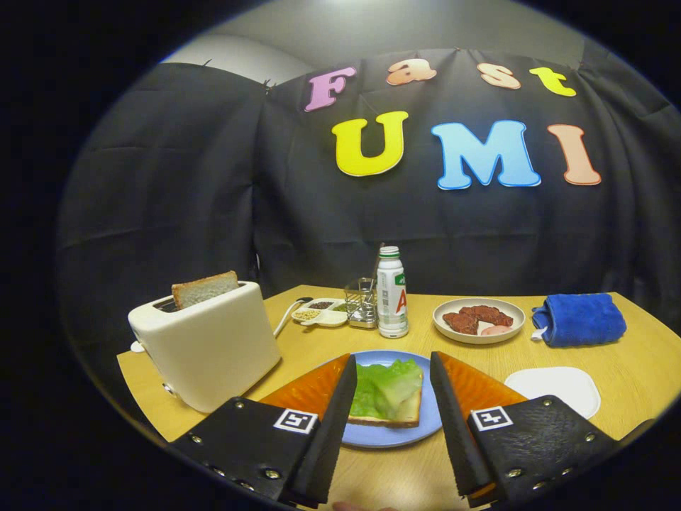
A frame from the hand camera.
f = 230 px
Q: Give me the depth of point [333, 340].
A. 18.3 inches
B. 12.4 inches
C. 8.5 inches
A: A
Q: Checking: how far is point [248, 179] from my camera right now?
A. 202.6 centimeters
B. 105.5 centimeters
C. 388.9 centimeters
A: B
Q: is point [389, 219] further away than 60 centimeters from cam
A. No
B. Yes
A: B
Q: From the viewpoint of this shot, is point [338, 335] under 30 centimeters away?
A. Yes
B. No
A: B
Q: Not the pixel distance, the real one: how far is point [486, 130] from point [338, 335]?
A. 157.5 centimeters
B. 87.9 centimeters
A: B
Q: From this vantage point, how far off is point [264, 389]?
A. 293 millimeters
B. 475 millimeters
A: A
